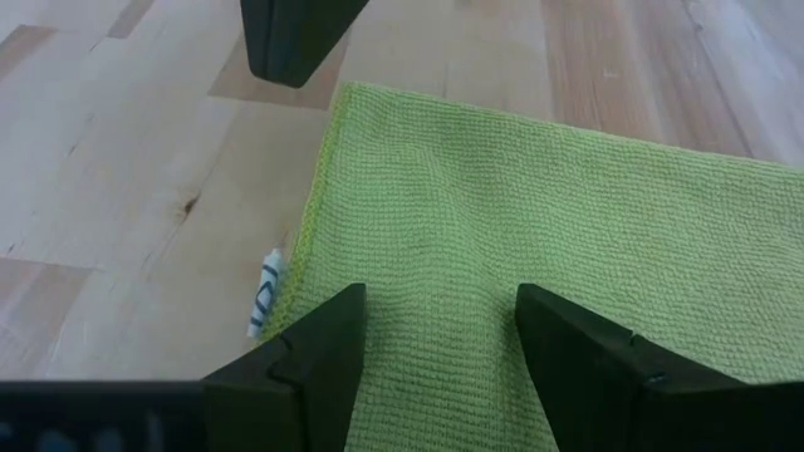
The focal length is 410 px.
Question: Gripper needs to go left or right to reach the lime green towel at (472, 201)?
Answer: Right

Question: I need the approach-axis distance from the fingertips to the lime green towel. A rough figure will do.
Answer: ~3 cm

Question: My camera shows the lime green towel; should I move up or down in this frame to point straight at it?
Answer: Up

